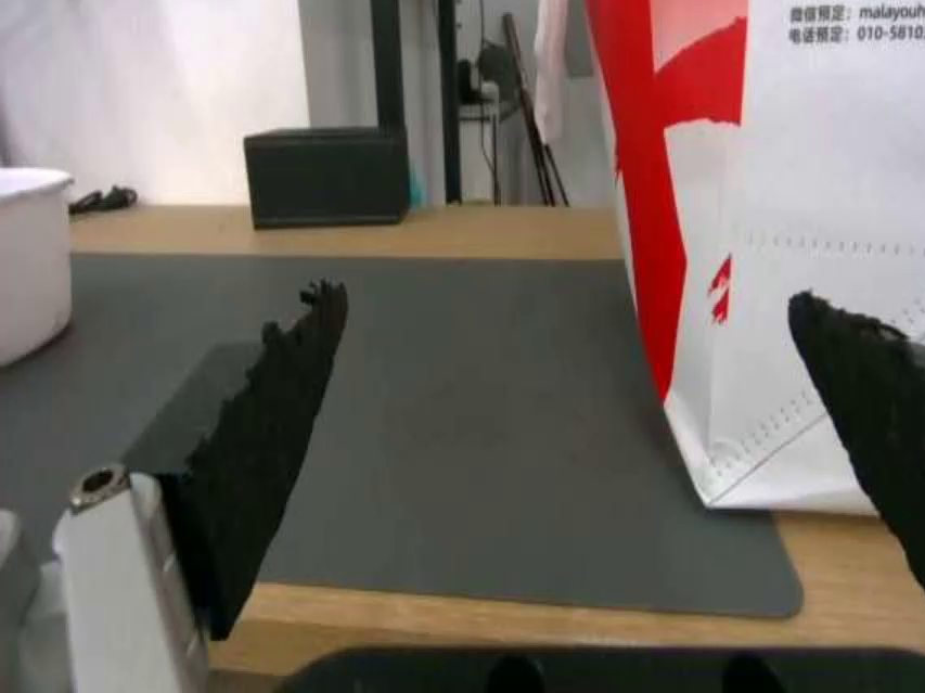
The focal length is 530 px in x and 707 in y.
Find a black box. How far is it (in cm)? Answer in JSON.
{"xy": [312, 176], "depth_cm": 71.5}
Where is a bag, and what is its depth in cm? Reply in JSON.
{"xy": [822, 76], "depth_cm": 19.9}
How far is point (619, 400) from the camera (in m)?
0.37
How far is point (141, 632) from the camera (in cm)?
5.8
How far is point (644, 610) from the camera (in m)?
0.23
